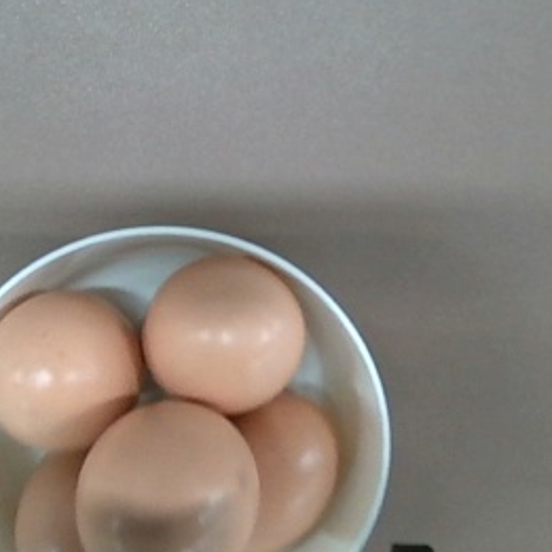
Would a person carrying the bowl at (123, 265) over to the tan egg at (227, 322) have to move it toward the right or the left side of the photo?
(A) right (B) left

A

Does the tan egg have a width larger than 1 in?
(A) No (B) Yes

B

